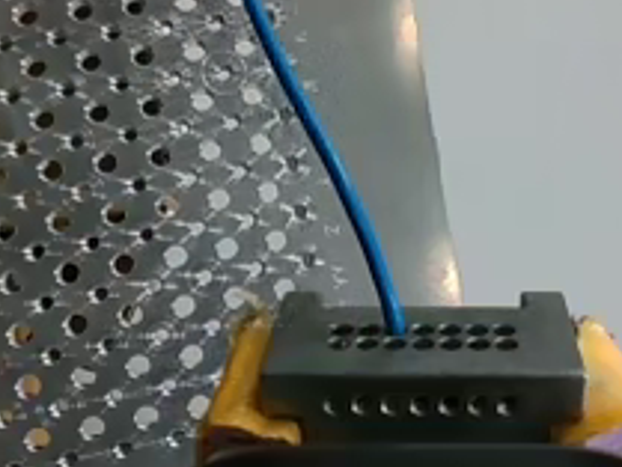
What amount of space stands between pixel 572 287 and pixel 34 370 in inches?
9.00

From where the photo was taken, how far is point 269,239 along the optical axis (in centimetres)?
36.2

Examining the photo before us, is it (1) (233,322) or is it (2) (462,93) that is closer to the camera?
(1) (233,322)

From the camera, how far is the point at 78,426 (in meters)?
0.351

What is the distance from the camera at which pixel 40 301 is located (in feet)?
1.157

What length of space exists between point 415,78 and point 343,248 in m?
0.077

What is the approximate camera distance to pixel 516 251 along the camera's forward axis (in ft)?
1.294

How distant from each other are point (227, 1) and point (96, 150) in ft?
0.256

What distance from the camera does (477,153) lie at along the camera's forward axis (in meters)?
0.391

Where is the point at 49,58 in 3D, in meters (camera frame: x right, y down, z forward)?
(-0.099, -0.067, 0.355)

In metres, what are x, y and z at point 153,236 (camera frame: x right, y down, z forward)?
(-0.061, 0.001, 0.358)

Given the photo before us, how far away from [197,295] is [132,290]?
0.025m

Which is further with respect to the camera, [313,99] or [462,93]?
[462,93]

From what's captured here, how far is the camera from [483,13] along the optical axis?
393 mm

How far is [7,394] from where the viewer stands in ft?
1.144

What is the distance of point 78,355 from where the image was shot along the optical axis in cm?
35.2
